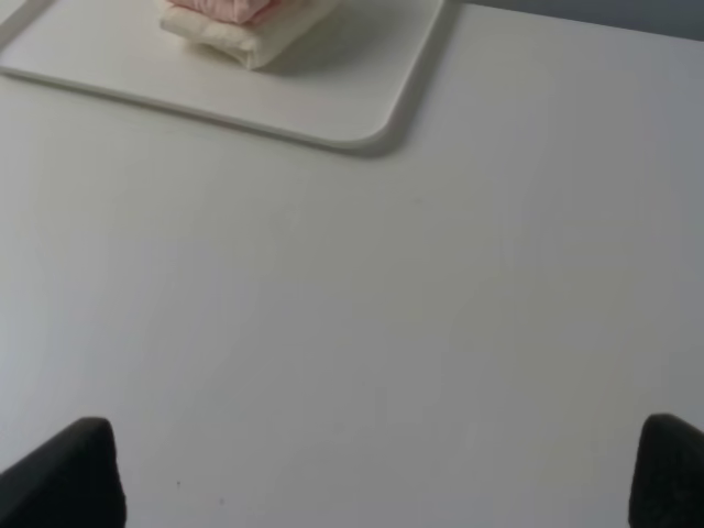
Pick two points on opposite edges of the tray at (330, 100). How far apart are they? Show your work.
Physical size ≈ 33.5 cm
Edge pixels: (8, 74), (411, 74)
Size in the image = 411 − 8 = 403 px
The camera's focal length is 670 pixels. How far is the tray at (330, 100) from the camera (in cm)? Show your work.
Distance = focal length × physical size / size in the image = 670 × 33.5 / 403 = 55.7 cm
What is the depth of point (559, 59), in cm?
57.4
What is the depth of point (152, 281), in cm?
44.4
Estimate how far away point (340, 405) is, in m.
0.393
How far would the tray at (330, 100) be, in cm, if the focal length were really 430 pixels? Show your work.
Distance = focal length × physical size / size in the image = 430 × 33.5 / 403 = 35.7 cm
